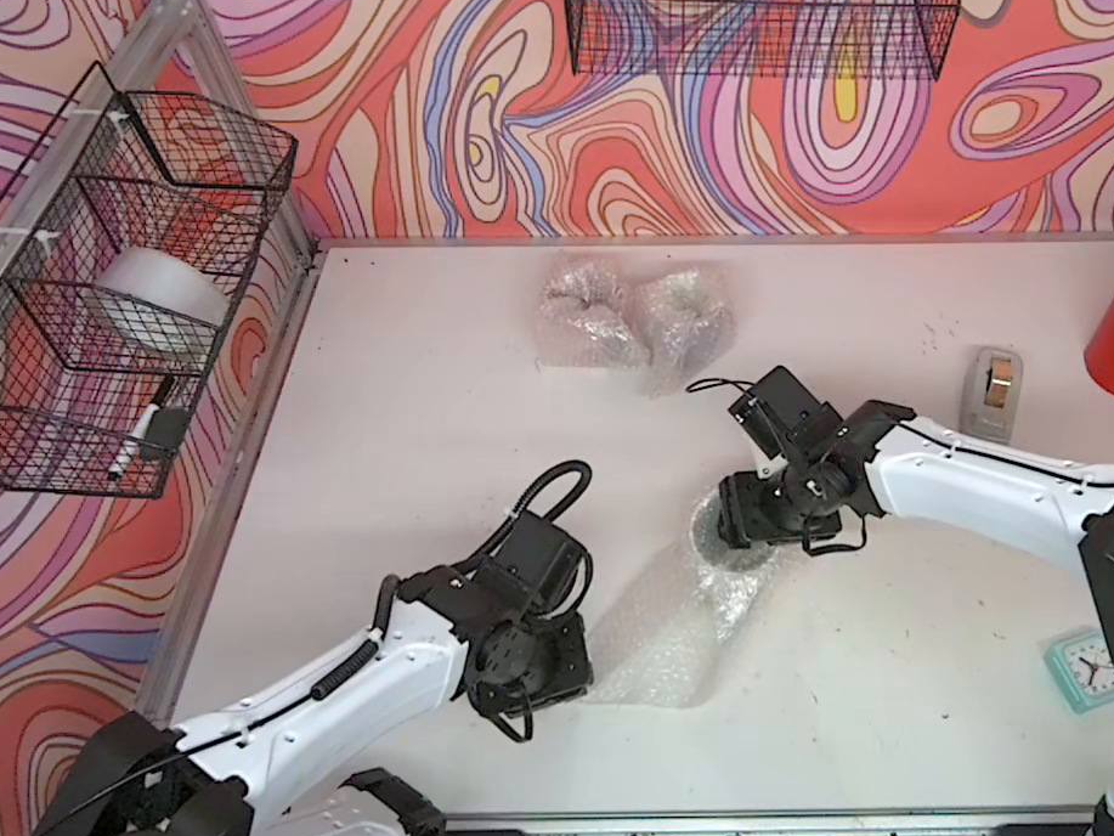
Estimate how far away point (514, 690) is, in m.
0.72
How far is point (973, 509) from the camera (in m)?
0.58
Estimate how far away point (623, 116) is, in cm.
111.7
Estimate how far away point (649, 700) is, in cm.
83.9
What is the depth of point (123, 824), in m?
0.46
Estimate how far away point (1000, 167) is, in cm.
118.7
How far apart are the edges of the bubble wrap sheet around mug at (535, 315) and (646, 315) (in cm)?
12.9
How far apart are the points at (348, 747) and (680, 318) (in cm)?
59.6
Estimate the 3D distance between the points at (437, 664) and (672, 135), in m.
0.75
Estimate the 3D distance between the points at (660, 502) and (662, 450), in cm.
6.6
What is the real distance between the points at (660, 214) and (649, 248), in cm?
5.3
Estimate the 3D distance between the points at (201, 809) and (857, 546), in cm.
49.6
